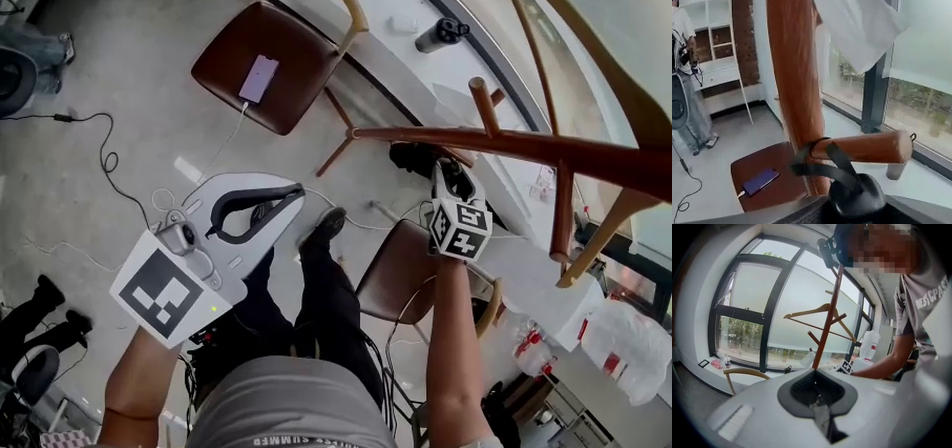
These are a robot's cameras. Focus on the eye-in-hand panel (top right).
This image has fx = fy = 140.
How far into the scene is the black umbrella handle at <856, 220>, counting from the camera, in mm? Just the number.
70
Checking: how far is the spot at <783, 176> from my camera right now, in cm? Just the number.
61.1
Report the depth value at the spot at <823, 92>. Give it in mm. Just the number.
1475
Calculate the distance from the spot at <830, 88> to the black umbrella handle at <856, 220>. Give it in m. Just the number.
1.335
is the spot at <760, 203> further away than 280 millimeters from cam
Yes.
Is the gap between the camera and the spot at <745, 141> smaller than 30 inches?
No.
